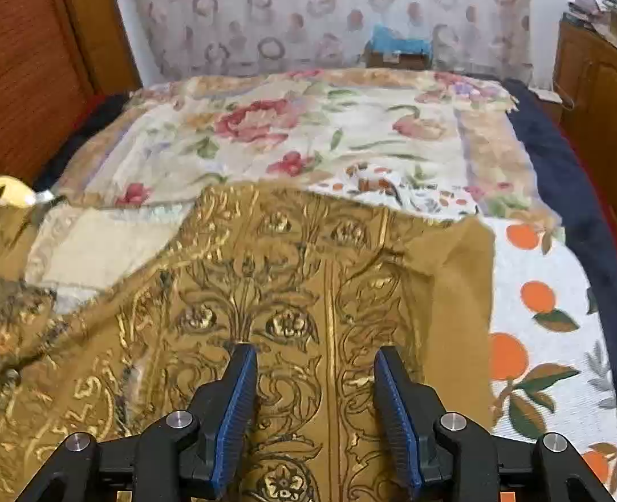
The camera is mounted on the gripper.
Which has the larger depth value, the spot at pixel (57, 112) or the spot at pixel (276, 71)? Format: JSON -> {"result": "spot at pixel (276, 71)"}
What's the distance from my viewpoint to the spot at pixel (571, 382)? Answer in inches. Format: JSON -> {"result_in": 4.7}
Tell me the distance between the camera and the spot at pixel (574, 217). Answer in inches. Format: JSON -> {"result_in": 21.0}
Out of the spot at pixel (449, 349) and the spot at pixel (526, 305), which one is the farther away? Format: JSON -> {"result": "spot at pixel (526, 305)"}
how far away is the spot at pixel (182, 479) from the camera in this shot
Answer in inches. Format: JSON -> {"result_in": 2.4}
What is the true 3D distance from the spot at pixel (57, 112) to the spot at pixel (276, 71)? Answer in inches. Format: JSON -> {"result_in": 48.8}
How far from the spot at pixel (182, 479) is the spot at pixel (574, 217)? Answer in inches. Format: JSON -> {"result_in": 28.7}
